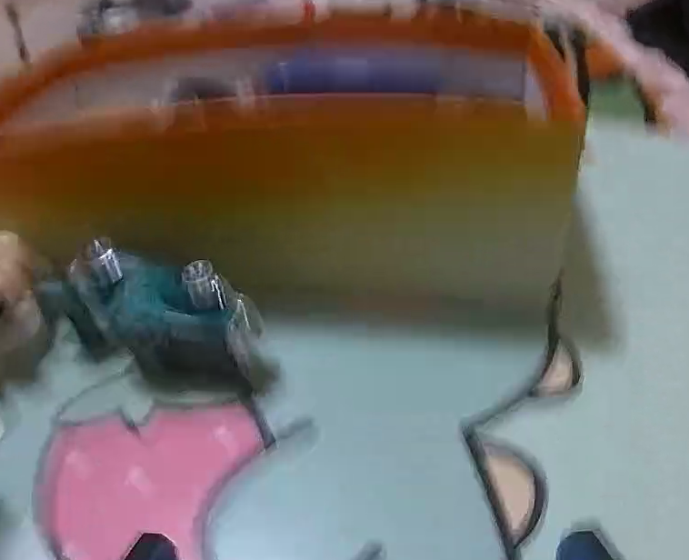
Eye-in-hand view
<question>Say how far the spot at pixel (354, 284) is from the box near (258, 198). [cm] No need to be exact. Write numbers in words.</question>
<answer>Four centimetres.</answer>
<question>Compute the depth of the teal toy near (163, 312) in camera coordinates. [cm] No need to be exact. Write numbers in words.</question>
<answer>Fourteen centimetres.</answer>
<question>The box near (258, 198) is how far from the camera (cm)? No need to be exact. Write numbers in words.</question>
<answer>Sixteen centimetres.</answer>
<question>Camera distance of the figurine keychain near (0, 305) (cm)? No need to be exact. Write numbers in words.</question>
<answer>Fifteen centimetres.</answer>
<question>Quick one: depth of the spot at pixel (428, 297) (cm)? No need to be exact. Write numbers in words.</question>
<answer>Seventeen centimetres.</answer>
